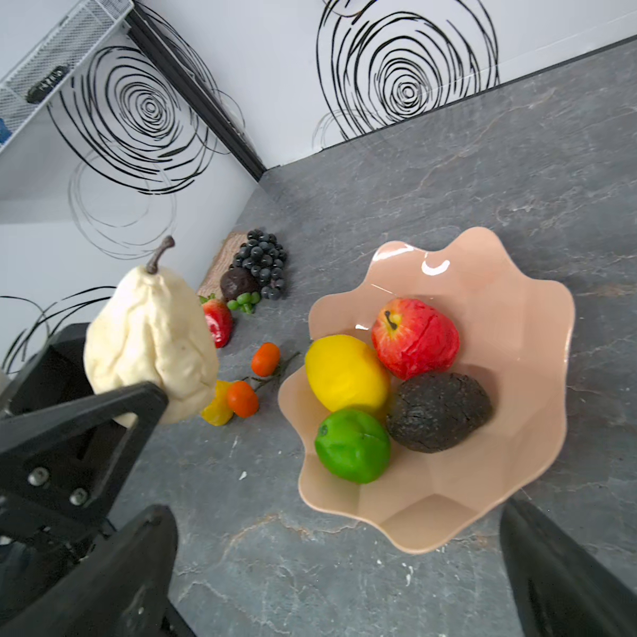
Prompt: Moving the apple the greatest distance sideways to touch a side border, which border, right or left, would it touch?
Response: left

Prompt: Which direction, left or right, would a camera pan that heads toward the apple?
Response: right

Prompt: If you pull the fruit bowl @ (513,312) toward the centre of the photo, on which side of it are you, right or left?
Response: left

